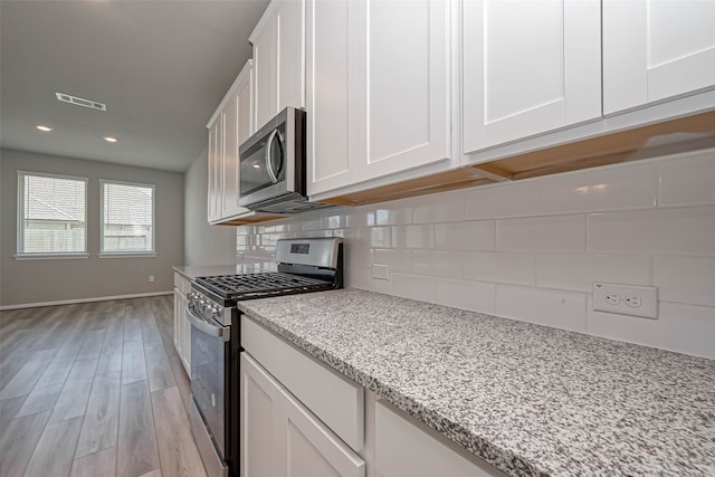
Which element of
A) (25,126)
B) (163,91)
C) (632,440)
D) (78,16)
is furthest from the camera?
(25,126)

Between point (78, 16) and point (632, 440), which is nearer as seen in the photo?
point (632, 440)

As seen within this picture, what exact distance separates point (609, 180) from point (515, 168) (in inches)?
8.9

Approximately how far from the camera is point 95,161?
551 cm

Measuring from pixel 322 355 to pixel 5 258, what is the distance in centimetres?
689

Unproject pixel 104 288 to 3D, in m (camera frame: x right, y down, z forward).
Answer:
(-4.71, 0.94, 5.66)

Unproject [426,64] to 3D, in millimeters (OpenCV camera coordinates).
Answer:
(192, -486, 848)

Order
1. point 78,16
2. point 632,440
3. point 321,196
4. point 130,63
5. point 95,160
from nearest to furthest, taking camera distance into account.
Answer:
point 632,440 → point 321,196 → point 78,16 → point 130,63 → point 95,160

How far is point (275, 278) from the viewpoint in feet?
5.77

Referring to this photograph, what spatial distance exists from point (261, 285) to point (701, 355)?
147cm

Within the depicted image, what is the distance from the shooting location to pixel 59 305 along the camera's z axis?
520cm

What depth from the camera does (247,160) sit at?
1.84 meters

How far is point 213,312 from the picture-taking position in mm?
1342

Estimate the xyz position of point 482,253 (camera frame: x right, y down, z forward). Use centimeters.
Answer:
(43, 5, 106)

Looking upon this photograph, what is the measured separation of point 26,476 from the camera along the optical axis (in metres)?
1.50

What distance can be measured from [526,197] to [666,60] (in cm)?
48

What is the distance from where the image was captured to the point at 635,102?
53cm

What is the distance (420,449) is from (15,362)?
13.6ft

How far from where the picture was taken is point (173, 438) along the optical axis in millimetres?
1819

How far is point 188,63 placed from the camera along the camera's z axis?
247cm

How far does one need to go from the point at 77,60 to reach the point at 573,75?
3.43m

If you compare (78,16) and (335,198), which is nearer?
(335,198)

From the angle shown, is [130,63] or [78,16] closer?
[78,16]
